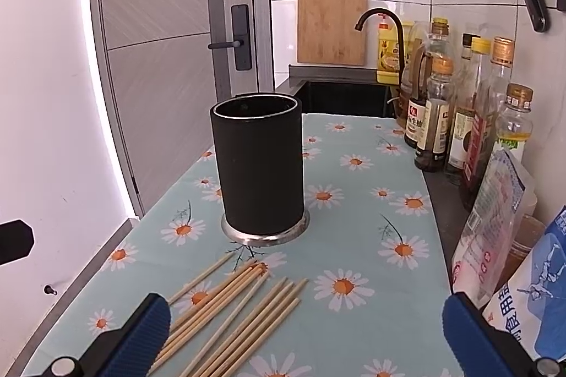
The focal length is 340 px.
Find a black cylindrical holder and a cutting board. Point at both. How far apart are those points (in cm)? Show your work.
Black cylindrical holder: at (256, 131), depth ≈ 34.6 cm
Cutting board: at (333, 1), depth ≈ 106.5 cm
Offset across the image ≈ 67.3 cm
Depth offset = 106.5 − 34.6 = 71.9 cm
Total distance = √(offset across the image² + depth offset²) = √(67.3² + 71.9²) = 98.5 cm
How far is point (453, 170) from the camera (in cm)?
52.2
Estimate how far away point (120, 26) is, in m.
1.264
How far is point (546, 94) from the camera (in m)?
0.316
